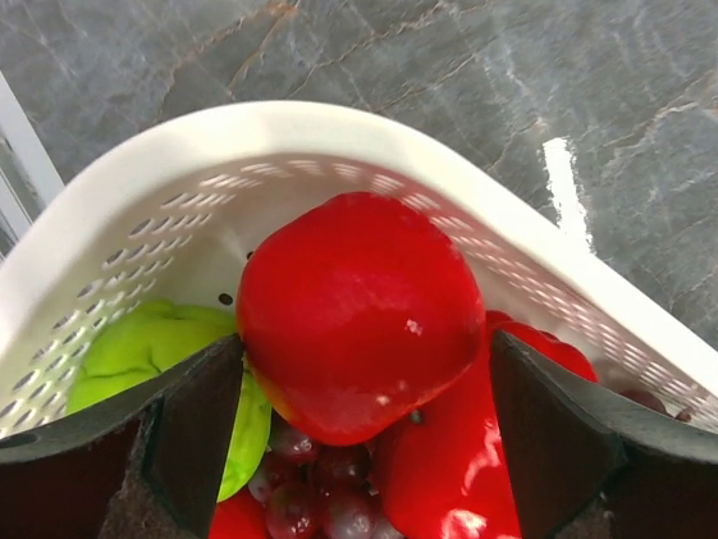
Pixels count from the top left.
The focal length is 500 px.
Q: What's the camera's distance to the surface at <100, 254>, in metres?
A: About 0.121 m from the camera.
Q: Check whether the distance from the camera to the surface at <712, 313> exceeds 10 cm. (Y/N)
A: Y
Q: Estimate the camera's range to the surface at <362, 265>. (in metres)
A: The surface at <362, 265> sits about 0.136 m away.
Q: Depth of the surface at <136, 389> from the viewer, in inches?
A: The depth is 4.0 in.
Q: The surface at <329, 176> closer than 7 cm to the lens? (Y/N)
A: N
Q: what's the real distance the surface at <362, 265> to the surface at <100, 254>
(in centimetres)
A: That's roughly 6.5 cm.
